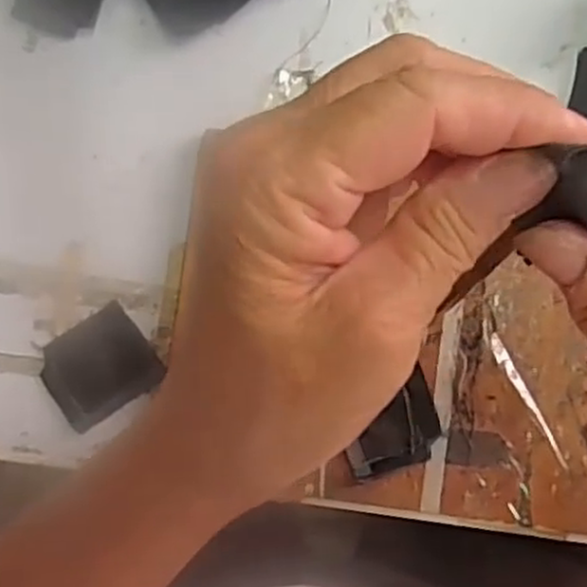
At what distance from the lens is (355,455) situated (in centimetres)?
36.2

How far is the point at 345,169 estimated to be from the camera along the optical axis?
0.143m

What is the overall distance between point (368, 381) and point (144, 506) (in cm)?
6.8

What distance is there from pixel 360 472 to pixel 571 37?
0.868 ft

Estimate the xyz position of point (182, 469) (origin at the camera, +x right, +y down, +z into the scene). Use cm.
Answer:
(-2.6, 4.1, 17.3)

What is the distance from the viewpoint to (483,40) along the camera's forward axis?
1.359 ft

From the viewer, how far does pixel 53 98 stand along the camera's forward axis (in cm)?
40.5

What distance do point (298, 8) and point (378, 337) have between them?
30.9cm

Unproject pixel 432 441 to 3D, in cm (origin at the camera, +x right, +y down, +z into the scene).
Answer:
(6.9, 7.4, 36.4)

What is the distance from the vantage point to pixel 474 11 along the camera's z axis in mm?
415

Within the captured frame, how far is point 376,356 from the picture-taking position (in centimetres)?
15.0

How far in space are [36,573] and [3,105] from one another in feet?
0.919

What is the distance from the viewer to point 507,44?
415mm

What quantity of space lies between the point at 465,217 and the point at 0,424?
0.303 meters

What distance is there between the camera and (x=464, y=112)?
0.142 m

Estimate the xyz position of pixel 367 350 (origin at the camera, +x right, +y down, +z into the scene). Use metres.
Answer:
(0.015, 0.012, 0.149)

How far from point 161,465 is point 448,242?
0.275 ft

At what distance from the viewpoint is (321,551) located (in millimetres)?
503
